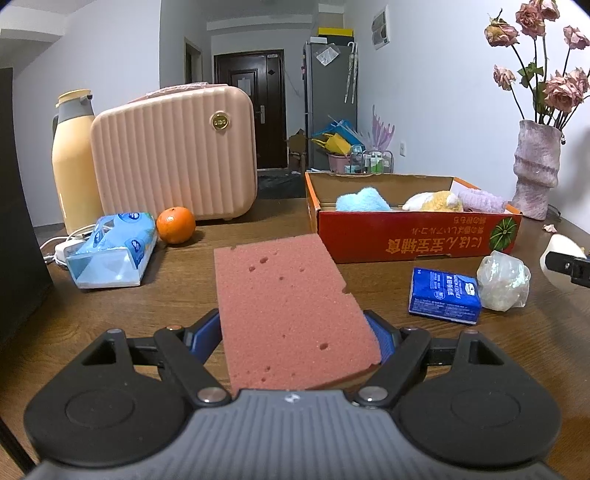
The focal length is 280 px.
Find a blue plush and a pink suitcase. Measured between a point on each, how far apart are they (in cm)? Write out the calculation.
Blue plush: pixel (363, 199), depth ≈ 33.2 cm
Pink suitcase: pixel (173, 159), depth ≈ 41.3 cm
Gap in the image plane ≈ 29.9 cm
Depth gap = 41.3 - 33.2 = 8.1 cm
Total distance = √(gap in the image plane² + depth gap²) = √(29.9² + 8.1²) = 31.0 cm
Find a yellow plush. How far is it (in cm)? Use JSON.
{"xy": [435, 201], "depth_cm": 36.0}
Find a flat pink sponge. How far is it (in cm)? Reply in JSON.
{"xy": [284, 292], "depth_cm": 13.7}
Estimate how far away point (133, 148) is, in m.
0.393
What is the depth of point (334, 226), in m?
0.319
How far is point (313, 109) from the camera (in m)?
2.717
